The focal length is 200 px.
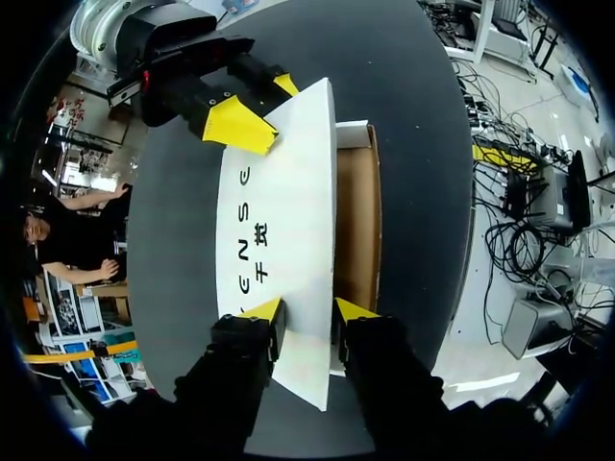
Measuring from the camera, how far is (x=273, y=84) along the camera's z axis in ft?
0.377

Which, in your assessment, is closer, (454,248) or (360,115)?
(454,248)

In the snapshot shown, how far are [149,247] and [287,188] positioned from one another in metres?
0.382

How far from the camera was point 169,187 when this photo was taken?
294 mm

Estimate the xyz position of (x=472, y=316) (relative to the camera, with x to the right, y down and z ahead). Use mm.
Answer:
(697, 389, 591)

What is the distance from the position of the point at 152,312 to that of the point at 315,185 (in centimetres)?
46.1

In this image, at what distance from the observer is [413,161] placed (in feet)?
0.508

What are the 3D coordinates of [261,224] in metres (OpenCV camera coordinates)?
(-0.029, -0.001, 0.124)

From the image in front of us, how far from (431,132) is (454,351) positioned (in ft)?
3.215

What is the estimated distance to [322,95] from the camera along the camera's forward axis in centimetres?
9.5

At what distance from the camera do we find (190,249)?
0.835ft

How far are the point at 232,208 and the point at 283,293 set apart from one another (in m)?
0.083

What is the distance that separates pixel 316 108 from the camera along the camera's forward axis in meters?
0.098

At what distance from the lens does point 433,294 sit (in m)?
0.142

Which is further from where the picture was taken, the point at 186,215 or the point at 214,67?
the point at 186,215

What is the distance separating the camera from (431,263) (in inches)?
5.72

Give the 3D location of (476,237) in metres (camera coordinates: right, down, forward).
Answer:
(0.689, 0.050, 0.628)

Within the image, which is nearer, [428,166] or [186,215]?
[428,166]

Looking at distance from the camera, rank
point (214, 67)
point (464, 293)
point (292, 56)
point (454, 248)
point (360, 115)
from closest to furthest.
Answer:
point (214, 67) < point (454, 248) < point (360, 115) < point (292, 56) < point (464, 293)

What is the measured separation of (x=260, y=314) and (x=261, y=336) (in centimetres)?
2.1

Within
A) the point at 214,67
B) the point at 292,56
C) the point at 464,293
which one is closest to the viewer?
the point at 214,67

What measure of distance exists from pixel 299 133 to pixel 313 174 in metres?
0.028

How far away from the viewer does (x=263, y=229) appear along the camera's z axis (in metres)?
0.122
